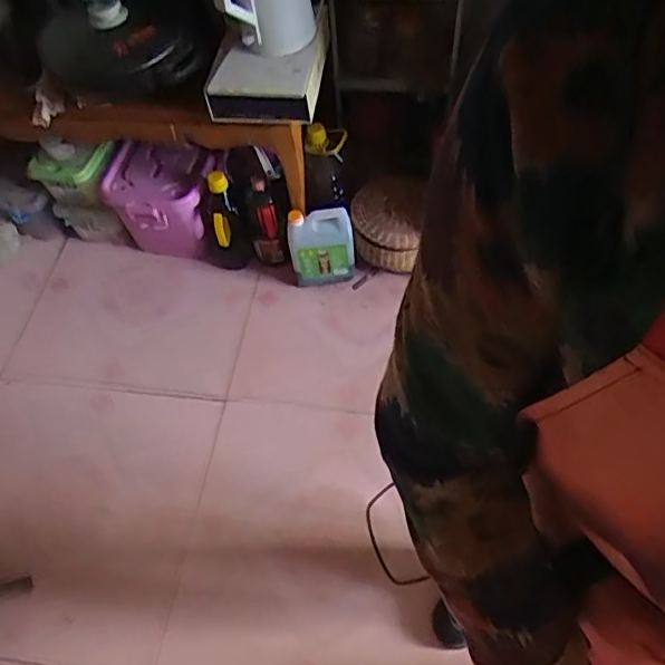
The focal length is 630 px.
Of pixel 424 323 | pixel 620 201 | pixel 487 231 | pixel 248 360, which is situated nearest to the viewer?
pixel 620 201

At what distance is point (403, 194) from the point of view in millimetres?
1598

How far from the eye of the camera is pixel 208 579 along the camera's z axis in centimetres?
122.8

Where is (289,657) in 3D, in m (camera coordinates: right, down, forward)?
(-0.080, 0.604, 1.164)

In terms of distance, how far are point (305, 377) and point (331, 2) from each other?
86.1 centimetres

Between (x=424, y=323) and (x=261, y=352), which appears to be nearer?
(x=424, y=323)

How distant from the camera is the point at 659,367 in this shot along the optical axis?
233 millimetres

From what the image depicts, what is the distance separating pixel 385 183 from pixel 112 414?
0.868 meters

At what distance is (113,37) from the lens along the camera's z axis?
3.705 feet

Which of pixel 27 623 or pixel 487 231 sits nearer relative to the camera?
pixel 487 231

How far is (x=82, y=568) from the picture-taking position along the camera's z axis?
4.061 feet

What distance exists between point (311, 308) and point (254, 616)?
29.81 inches

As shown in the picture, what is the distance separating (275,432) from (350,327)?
360 mm

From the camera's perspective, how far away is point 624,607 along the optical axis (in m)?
0.413

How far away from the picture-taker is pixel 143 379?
1.646 meters

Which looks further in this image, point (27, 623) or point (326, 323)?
point (326, 323)

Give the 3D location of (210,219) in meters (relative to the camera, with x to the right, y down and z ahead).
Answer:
(-0.323, -0.299, 1.657)

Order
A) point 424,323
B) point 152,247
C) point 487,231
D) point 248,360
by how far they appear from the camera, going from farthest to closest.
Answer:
point 152,247 > point 248,360 > point 424,323 > point 487,231

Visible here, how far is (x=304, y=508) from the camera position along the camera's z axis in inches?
53.18

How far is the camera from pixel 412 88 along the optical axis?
5.074 ft

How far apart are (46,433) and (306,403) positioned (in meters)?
0.599

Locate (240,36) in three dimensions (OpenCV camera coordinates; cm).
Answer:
(-19.2, -61.8, 130.9)

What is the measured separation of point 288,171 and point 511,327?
128.8cm
